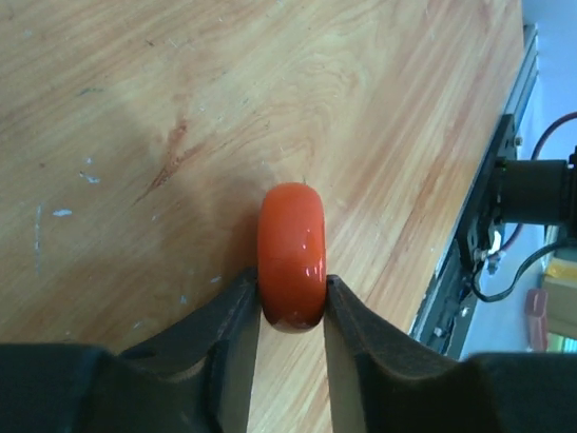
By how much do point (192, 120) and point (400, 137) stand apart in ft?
0.504

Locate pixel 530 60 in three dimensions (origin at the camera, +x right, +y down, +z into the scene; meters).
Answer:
(0.332, -0.215, 0.565)

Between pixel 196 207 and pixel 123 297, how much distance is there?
0.114ft

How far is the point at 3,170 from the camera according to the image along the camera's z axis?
0.287 ft

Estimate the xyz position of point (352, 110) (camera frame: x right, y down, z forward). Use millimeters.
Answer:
(31, -51, 200)

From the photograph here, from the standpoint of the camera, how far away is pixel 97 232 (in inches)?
4.12

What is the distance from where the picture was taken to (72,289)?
10.0cm

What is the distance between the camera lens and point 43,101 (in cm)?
9.3

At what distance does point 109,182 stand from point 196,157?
0.097 ft

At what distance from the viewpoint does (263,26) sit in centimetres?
14.7

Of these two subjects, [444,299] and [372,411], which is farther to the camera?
[444,299]

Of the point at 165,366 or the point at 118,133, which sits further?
the point at 118,133

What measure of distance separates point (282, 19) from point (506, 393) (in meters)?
0.152

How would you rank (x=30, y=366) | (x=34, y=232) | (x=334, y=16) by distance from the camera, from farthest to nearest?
(x=334, y=16)
(x=34, y=232)
(x=30, y=366)

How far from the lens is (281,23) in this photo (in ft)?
0.507

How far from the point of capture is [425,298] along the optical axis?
30.0cm

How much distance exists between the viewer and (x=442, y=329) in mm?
328

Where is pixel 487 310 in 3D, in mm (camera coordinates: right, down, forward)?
(228, 108, 466)

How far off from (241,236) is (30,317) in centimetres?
6.9

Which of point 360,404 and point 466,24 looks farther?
point 466,24

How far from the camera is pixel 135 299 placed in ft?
0.374

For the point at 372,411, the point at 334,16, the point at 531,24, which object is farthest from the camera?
the point at 531,24

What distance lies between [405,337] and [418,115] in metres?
0.209
